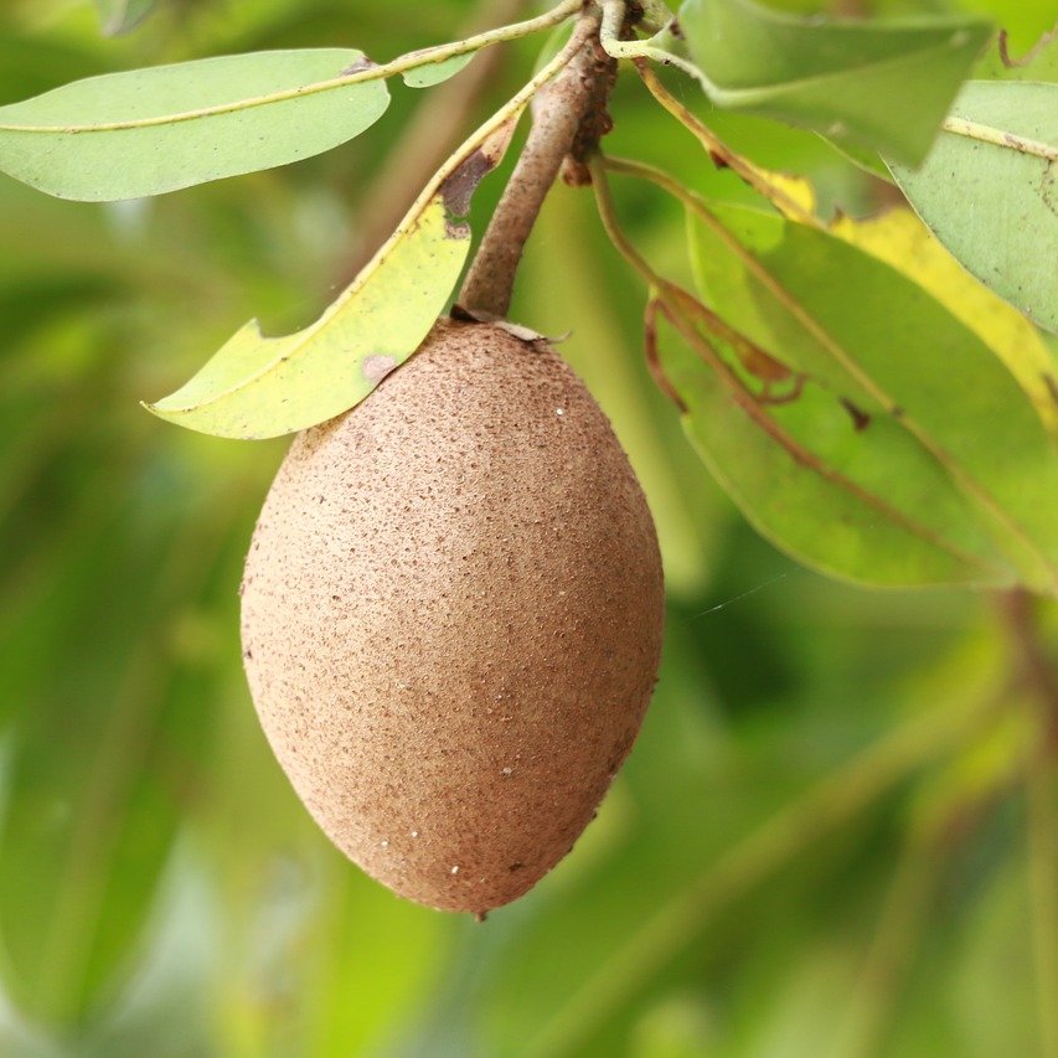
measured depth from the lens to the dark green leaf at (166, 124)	11.8 inches
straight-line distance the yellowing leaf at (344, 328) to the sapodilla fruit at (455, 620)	1.7 inches
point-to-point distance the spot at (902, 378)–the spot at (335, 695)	4.2 inches
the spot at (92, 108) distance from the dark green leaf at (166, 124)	0.4 inches
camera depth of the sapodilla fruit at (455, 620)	11.2 inches
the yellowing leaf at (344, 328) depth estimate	11.9 inches
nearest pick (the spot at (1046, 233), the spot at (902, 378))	the spot at (1046, 233)
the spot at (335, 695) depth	11.4 inches
